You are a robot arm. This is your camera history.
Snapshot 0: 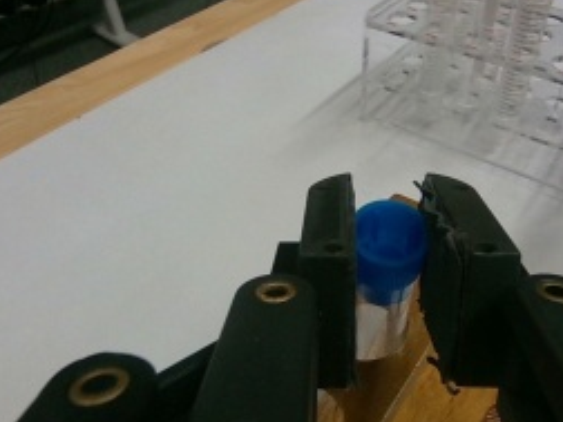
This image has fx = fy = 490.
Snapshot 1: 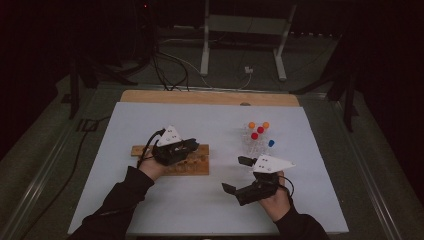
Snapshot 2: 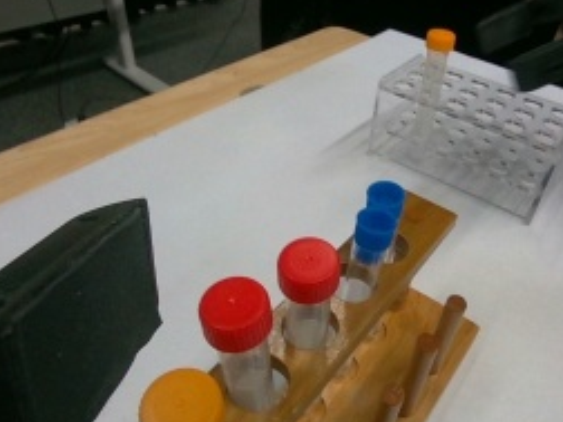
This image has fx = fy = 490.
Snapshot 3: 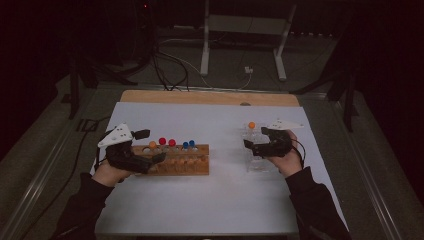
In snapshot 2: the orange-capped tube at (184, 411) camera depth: 13cm
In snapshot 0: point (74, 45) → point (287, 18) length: 157cm
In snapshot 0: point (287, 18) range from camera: 44cm
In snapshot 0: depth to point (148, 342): 22cm
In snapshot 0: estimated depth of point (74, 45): 178cm
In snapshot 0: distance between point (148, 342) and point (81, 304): 4cm
